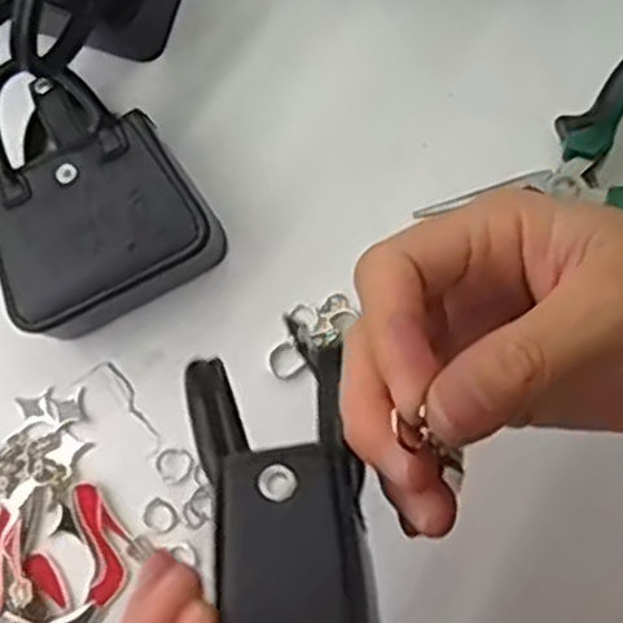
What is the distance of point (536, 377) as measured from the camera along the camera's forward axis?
19.2 centimetres

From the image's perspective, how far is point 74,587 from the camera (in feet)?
1.09

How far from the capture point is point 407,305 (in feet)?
0.66

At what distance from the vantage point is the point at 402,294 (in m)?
0.20

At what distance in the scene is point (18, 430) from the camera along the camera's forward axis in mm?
345

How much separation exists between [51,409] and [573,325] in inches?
8.76

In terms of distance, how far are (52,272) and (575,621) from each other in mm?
224

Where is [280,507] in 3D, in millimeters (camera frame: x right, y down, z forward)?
(-6, 43, 202)

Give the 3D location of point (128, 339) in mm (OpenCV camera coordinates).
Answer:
(-70, 9, 348)

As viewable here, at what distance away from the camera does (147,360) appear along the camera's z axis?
0.34 metres

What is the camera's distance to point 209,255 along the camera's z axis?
34.2cm

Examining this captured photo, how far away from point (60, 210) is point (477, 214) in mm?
170

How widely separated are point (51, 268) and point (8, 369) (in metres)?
0.06

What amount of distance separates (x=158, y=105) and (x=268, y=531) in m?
0.22

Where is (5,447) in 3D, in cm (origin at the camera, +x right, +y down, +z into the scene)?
(-11.3, 4.9, 34.4)

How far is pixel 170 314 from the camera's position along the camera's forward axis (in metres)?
0.35

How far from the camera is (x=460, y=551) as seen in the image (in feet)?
1.06

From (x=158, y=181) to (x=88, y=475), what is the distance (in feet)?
0.37
